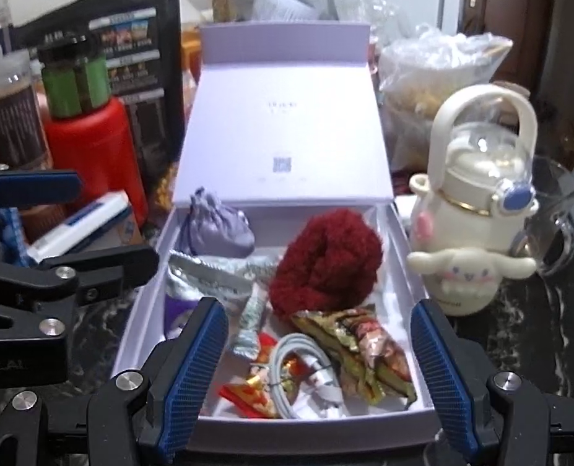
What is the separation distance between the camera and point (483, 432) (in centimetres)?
6.6

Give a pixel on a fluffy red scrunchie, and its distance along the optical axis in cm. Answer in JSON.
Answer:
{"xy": [329, 260], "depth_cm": 27.8}

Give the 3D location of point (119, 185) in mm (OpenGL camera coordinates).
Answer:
(-183, 48, -383)

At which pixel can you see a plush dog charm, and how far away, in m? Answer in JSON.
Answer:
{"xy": [468, 270], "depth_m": 0.255}

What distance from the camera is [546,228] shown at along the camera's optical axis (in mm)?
300

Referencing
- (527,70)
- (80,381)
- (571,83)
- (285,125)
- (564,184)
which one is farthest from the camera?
(527,70)

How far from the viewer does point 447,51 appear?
1.347 feet

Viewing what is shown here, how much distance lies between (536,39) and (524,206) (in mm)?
3819

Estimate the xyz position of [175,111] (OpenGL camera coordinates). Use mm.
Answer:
(-144, 152, -455)

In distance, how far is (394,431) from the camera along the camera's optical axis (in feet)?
0.70

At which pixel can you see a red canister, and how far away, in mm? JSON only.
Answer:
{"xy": [91, 151], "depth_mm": 342}

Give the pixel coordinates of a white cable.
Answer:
[308,366]

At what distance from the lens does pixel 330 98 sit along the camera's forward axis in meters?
0.43

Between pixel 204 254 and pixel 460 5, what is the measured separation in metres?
0.92

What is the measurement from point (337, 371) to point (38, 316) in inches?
8.45

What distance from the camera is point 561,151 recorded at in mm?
1971

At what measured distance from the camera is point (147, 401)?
3.06 inches

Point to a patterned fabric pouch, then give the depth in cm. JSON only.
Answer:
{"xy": [366, 348], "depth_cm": 23.5}

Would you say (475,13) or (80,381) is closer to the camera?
(80,381)

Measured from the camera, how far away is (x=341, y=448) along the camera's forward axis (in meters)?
0.23

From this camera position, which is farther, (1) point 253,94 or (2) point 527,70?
(2) point 527,70

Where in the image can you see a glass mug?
[555, 214]

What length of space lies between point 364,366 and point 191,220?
0.715 feet
